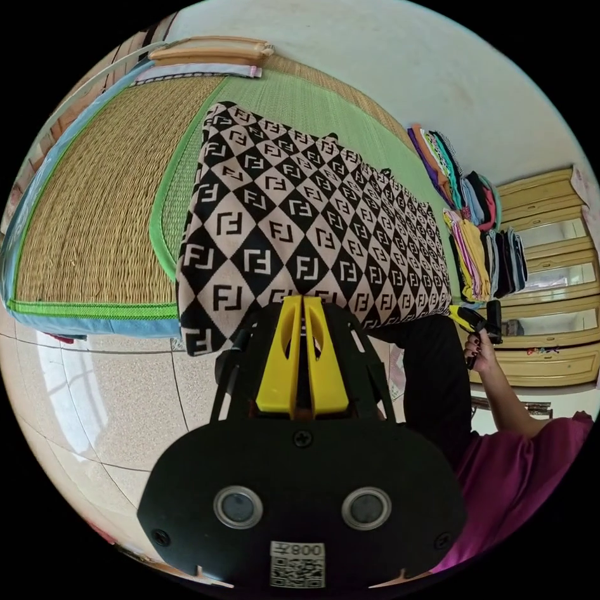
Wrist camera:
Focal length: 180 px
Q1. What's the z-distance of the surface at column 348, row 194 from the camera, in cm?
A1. 30.3

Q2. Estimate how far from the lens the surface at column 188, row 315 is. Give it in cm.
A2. 14.6

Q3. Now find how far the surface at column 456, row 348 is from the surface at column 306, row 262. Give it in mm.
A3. 593

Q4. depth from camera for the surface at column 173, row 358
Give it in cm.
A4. 69.8

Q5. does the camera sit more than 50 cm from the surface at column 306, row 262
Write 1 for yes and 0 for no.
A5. 0

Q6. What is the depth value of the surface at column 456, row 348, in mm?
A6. 437

